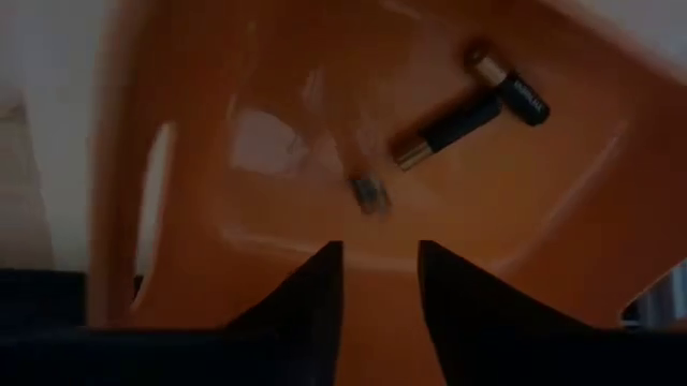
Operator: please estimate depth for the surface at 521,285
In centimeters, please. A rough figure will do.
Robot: 19 centimetres
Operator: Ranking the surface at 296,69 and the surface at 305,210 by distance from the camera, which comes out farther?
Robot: the surface at 305,210
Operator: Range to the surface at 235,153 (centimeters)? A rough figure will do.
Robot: 13 centimetres
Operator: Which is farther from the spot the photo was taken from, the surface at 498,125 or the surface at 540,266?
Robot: the surface at 540,266
